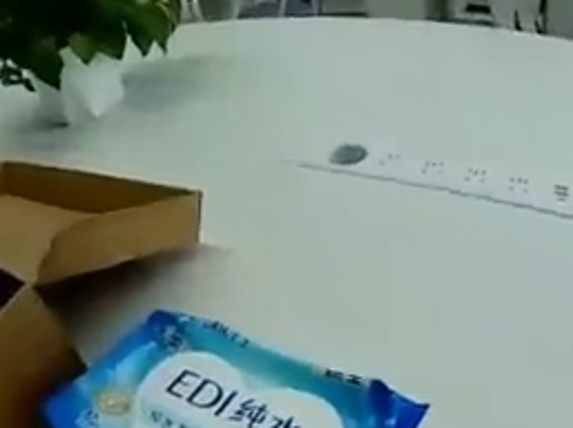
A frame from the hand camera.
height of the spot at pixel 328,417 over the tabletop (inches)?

Its height is 1.6 in.

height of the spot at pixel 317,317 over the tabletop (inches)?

It's 0.0 in up.

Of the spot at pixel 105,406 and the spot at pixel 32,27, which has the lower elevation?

It's the spot at pixel 105,406.

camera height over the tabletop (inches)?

It's 9.2 in up.

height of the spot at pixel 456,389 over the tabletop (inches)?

It's 0.0 in up.

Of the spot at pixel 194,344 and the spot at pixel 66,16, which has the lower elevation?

The spot at pixel 194,344 is lower.

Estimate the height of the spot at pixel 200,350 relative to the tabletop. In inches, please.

Its height is 1.5 in.

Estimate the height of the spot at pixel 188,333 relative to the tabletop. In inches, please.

Its height is 1.5 in.

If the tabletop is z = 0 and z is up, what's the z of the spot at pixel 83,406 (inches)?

Its height is 1.7 in.

